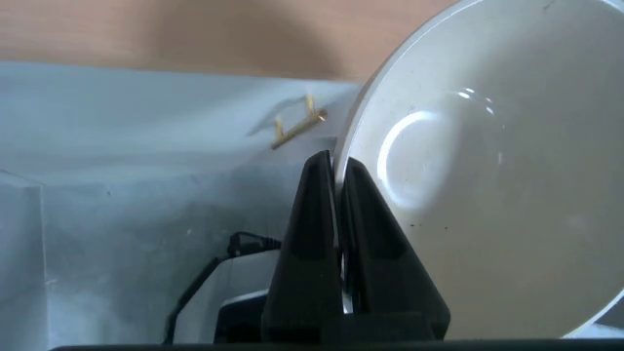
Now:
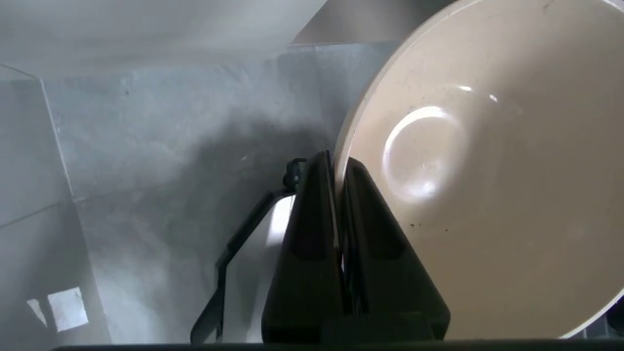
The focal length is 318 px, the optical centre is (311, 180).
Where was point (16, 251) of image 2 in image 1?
[2, 324]
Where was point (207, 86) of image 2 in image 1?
[173, 189]
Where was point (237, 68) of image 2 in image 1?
[198, 176]
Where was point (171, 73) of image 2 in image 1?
[145, 179]
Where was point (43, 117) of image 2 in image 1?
[36, 212]
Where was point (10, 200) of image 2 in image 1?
[5, 281]
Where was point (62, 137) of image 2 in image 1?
[48, 228]
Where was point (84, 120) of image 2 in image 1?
[69, 214]
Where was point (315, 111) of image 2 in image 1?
[258, 208]
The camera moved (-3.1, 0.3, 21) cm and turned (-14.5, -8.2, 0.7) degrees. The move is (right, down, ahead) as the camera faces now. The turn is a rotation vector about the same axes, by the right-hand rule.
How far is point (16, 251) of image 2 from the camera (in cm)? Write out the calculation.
Match in image 1: (2, 324)
Lens distortion: small
Corrected for the turn = (2, 324) rotated by (14.5, 8.2, -0.7) degrees = (98, 228)
Disparity in x = 98 − 16 = 82 px
Pixels from centre = 98 − 311 = -213 px
Depth = (focal length × move right − pixels from centre × move ahead) ÷ disparity = (318 × (-3.1) − (-213) × 21) ÷ 82 = (-985.8 − (-4473)) ÷ 82 = 3487.2 ÷ 82 = 42.5 cm
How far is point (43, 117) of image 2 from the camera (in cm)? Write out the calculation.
Match in image 1: (36, 212)
Lens distortion: small
Corrected for the turn = (36, 212) rotated by (14.5, 8.2, -0.7) degrees = (106, 135)
Disparity in x = 106 − 43 = 63 px
Pixels from centre = 106 − 311 = -205 px
Depth = (focal length × move right − pixels from centre × move ahead) ÷ disparity = (318 × (-3.1) − (-205) × 21) ÷ 63 = (-985.8 − (-4305)) ÷ 63 = 3319.2 ÷ 63 = 52.7 cm
